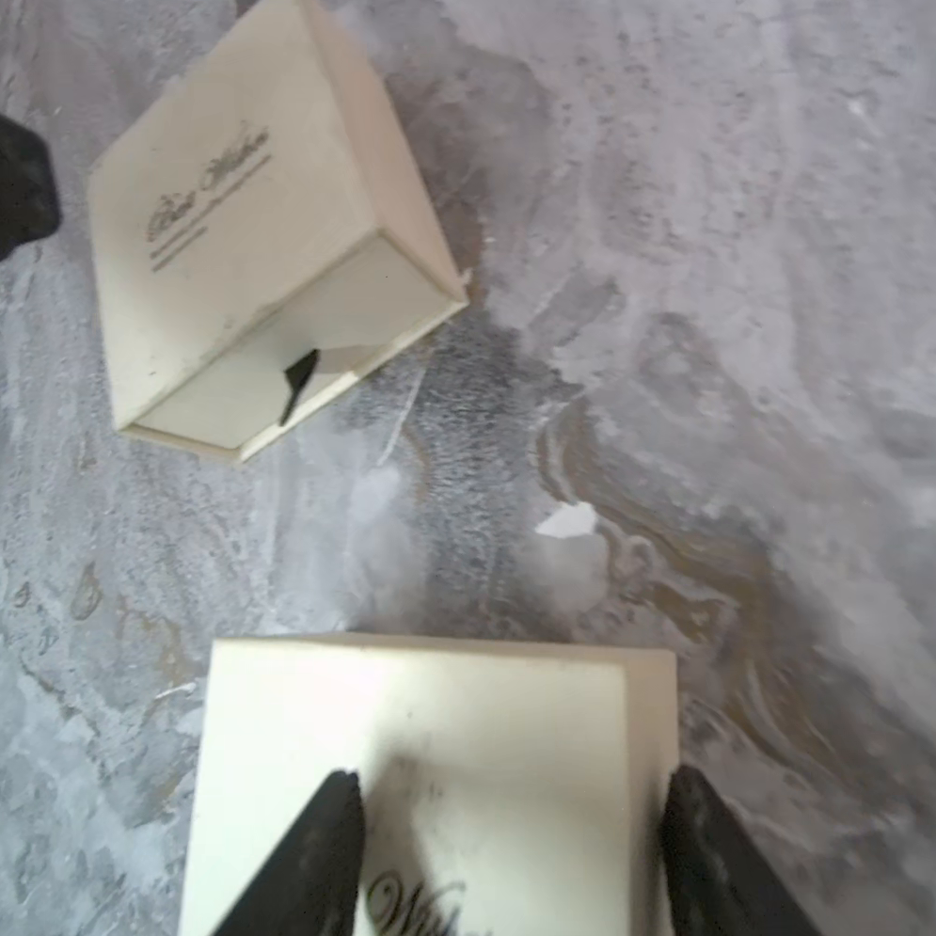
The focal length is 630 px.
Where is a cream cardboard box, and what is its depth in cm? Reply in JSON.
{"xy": [269, 250], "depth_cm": 13.2}
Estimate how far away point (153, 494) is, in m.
0.187
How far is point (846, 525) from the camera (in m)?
0.109
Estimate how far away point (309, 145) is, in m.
0.134
